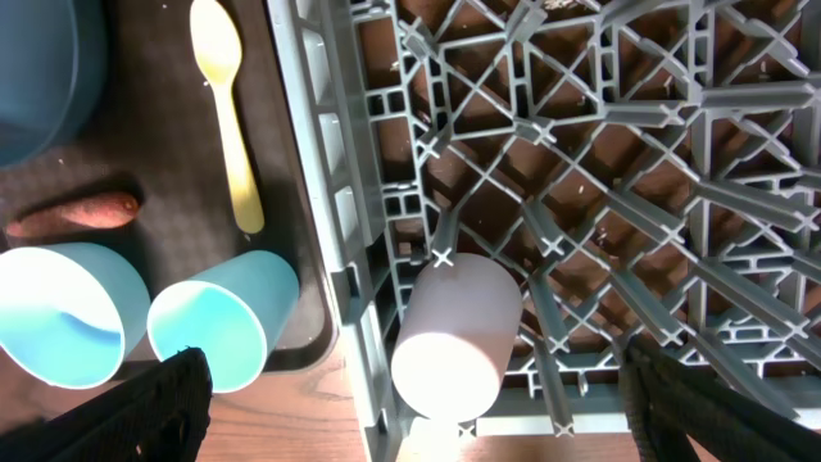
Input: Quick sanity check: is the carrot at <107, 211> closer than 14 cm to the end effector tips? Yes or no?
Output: no
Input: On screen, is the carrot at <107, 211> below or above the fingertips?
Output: above
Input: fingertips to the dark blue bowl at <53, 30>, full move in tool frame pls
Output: left: 25 cm, up: 8 cm, forward: 25 cm
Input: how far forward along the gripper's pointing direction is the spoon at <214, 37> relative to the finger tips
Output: about 23 cm
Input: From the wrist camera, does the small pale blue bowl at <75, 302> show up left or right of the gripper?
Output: left
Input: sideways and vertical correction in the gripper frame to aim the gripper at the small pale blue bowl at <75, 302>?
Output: left: 29 cm, down: 14 cm
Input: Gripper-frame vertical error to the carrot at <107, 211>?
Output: down: 4 cm
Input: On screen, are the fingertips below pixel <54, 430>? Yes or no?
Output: no
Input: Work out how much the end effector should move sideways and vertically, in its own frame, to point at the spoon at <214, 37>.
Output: left: 13 cm, up: 7 cm
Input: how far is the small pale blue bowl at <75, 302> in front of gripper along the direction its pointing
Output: about 23 cm
